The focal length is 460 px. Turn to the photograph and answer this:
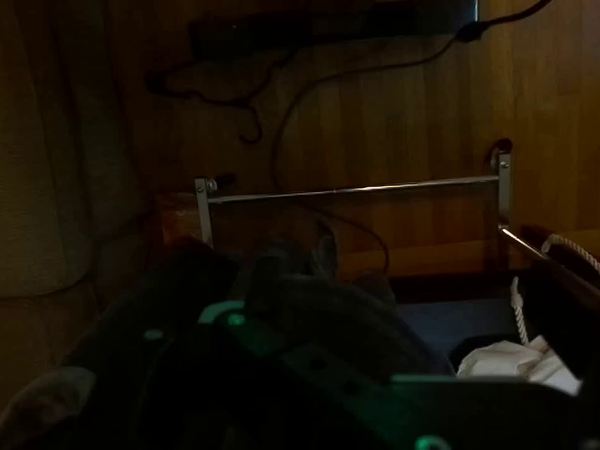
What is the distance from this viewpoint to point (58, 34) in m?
0.917

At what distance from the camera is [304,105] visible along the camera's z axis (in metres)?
1.110

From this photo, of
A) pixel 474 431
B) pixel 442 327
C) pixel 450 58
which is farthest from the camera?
pixel 450 58

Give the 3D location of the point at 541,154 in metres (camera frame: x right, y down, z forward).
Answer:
(0.604, -0.176, 1.126)

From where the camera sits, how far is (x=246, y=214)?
116.7 cm

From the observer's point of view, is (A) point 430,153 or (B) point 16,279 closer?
(B) point 16,279

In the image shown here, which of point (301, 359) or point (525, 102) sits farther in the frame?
point (525, 102)

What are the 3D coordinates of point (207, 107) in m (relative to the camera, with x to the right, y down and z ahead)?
(-0.222, -0.285, 1.119)

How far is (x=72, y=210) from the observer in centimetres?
87.1

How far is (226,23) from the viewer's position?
3.145ft

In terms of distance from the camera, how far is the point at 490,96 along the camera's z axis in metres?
1.097

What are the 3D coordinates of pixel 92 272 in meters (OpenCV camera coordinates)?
(-0.411, 0.095, 0.924)

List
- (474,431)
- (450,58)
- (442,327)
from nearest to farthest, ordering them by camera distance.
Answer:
(474,431)
(442,327)
(450,58)

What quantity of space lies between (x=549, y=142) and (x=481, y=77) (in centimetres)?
23.8

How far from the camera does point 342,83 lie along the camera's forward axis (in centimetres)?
109.7

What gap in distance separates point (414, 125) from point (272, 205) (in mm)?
403

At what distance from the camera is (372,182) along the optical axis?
3.769 feet

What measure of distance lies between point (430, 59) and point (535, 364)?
0.710 m

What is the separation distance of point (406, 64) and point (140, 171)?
70.2 cm

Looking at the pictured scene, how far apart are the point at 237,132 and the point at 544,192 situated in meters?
0.790

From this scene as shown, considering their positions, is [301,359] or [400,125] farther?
[400,125]

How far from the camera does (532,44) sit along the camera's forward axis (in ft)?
3.507

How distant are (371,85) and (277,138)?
0.261 metres
